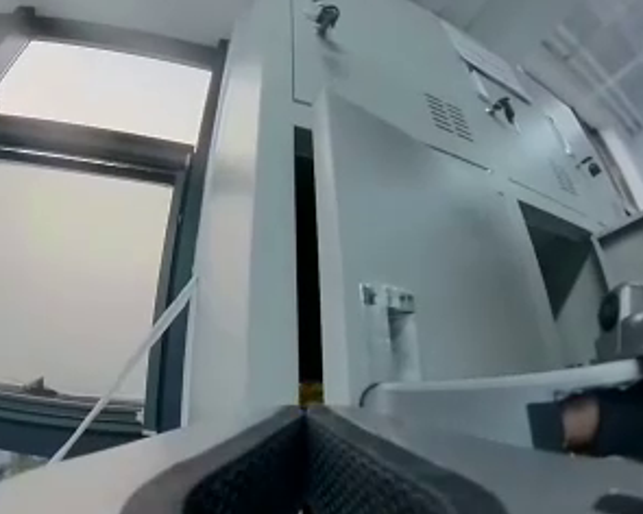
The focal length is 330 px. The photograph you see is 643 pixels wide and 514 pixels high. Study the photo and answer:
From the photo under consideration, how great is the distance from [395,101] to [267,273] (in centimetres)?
26.2

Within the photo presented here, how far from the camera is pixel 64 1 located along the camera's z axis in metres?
0.948

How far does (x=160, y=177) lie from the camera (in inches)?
39.96

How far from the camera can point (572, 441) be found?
0.078 m

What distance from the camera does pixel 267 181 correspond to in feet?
0.716

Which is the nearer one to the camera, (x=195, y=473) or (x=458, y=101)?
(x=195, y=473)

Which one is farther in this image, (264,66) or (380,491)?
(264,66)

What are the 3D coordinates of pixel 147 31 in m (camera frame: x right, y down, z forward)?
(-0.771, -1.016, 1.184)

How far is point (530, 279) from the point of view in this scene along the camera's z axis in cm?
30.7

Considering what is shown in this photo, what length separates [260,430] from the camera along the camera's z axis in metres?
0.091

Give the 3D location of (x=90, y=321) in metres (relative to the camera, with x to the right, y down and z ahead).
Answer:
(-0.661, 0.188, 0.813)

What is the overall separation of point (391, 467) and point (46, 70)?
1658 mm

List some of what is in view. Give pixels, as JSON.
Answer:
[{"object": "door", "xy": [406, 249]}]

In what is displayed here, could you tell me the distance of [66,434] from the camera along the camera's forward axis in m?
0.591

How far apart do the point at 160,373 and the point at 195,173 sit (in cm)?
61.2

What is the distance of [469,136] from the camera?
0.384 m

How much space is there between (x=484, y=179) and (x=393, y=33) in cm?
26.6

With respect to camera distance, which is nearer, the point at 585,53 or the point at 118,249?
the point at 118,249
